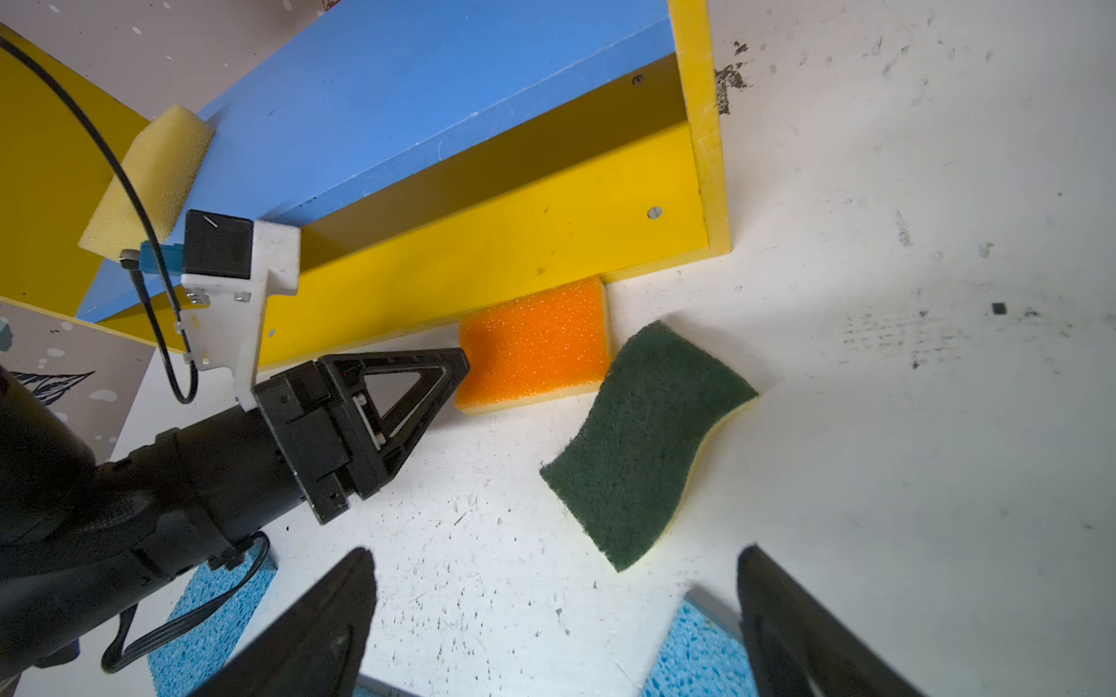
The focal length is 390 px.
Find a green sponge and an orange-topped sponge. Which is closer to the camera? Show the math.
Green sponge: pixel (618, 475), depth ≈ 20.9 cm
Orange-topped sponge: pixel (536, 347), depth ≈ 26.4 cm
Depths: 20.9 < 26.4
Closer to the camera: green sponge
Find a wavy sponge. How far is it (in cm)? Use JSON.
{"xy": [168, 148], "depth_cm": 29.9}
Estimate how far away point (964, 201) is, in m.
0.202
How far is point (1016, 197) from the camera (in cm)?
19.3
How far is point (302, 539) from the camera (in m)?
0.325
